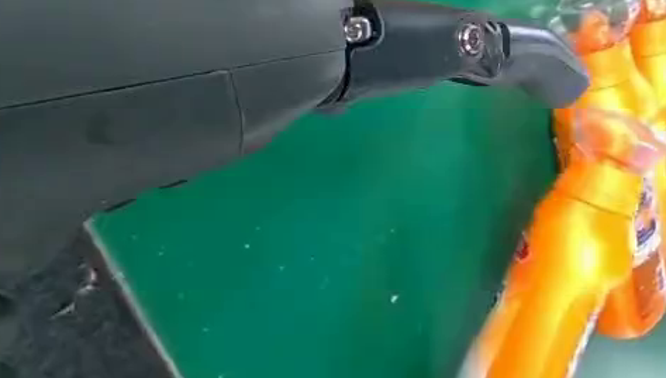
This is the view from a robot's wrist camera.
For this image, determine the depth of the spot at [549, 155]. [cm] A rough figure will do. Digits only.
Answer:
43
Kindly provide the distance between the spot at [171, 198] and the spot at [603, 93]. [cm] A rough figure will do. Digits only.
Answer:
27
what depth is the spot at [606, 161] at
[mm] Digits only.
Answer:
353
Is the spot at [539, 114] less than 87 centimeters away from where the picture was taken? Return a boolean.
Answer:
True
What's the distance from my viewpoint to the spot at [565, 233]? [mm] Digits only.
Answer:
348
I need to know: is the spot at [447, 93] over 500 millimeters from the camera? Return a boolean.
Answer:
False
